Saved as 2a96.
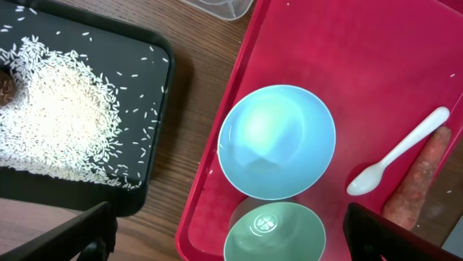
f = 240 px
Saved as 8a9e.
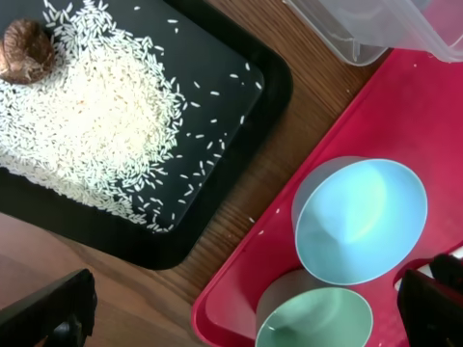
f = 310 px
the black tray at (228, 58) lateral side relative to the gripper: Left
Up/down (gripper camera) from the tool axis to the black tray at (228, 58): Up
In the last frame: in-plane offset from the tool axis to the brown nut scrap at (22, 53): Left: 134 mm and up: 56 mm
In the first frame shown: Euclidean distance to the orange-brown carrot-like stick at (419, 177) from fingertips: 315 mm
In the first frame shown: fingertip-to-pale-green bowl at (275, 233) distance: 253 mm
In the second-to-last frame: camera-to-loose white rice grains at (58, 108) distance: 234 mm
